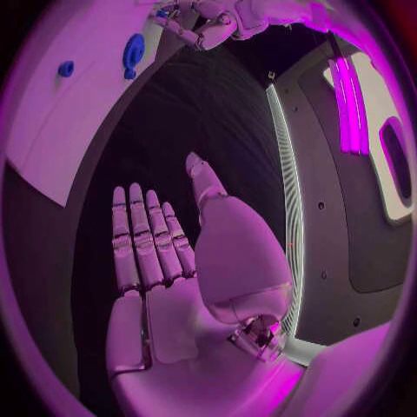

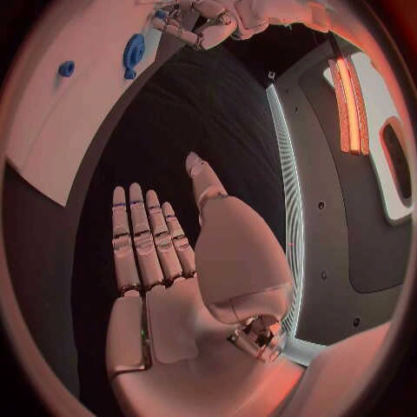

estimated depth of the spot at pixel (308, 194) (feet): 4
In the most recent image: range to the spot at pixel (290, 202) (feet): 4
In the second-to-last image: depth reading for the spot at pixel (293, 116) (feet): 5
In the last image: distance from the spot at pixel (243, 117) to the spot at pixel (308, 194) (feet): 4
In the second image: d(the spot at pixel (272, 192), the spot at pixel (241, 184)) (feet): 2
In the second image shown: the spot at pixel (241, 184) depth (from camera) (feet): 3
